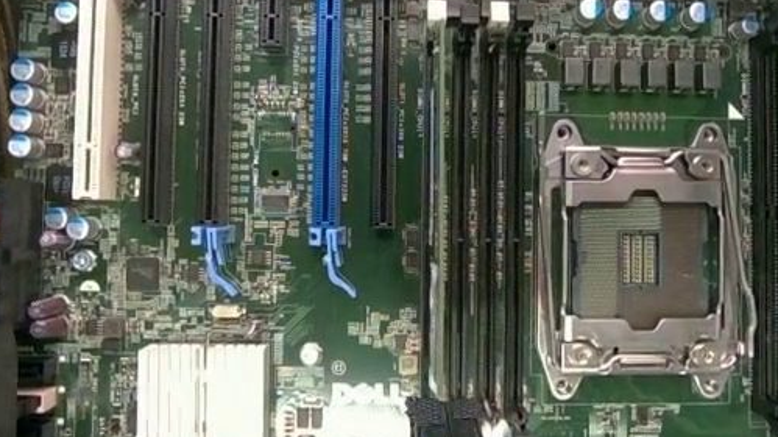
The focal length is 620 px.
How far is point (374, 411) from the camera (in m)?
0.22
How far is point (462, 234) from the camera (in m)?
0.23
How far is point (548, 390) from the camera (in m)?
0.23
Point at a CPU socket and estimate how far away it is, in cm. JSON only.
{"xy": [643, 283], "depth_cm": 22.7}
